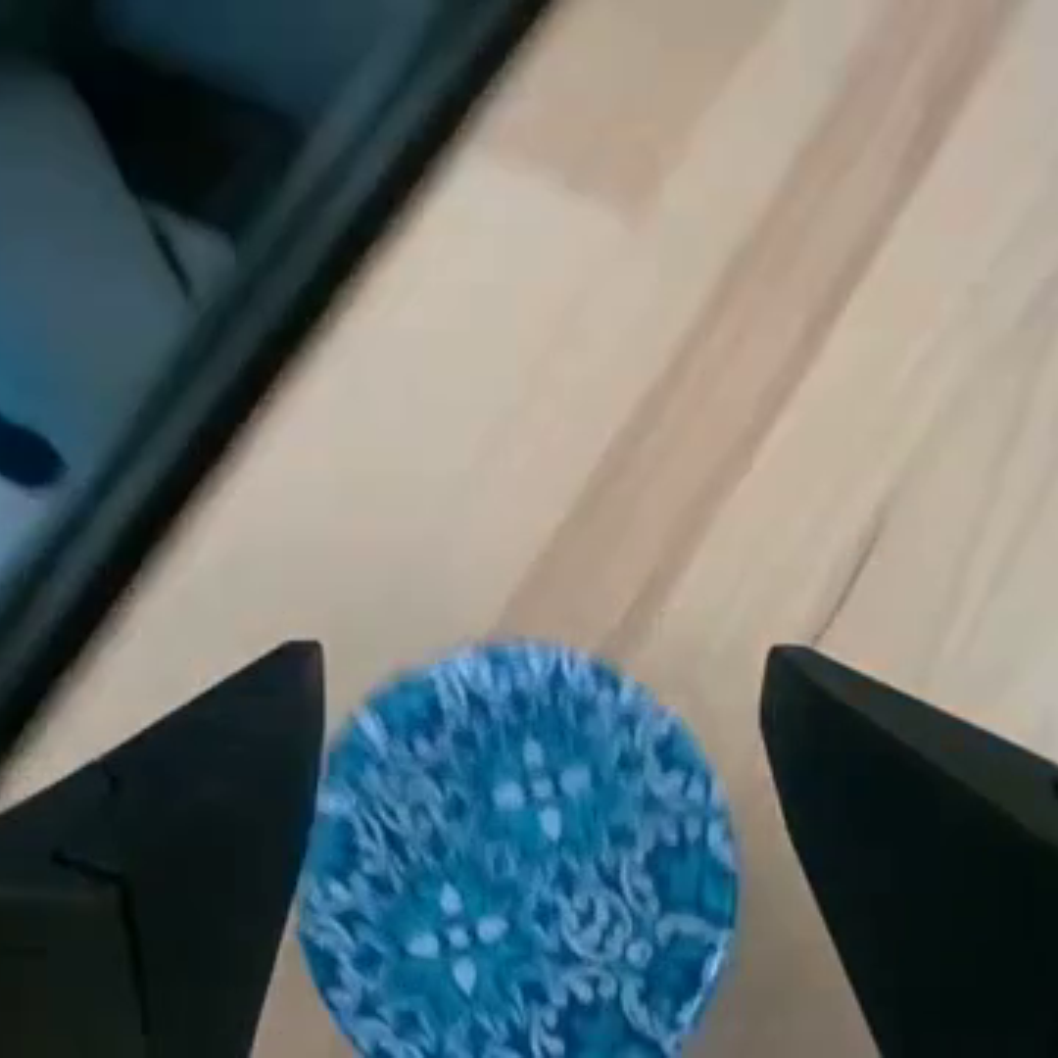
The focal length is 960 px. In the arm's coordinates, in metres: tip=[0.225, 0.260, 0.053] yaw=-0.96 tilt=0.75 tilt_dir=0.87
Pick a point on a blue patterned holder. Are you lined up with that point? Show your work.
Blue patterned holder: at (518, 883)
Spot straight below the gripper: (582, 717)
Offset right in the picture ≈ -0.009 m
Offset up in the picture ≈ -0.021 m
Picture right, in the arm's axes = (cos(yaw), sin(yaw)) = (cos(-0.96), sin(-0.96)) = (0.574, -0.819)
Picture up, in the arm's axes = (-sin(yaw), cos(yaw)) = (0.819, 0.574)
Move = offset right × picture right + offset up × picture up = -0.009 × (0.574, -0.819) + (-0.021) × (0.819, 0.574) = (-0.022, -0.005) m
Target = tip + move = (0.225, 0.260) + (-0.022, -0.005) = (0.203, 0.255) m
Length of the move = √((-0.022)² + (-0.005)²) = 0.023 m
Lined up (within 0.02 m)? 0.023 ≥ 0.02, so no
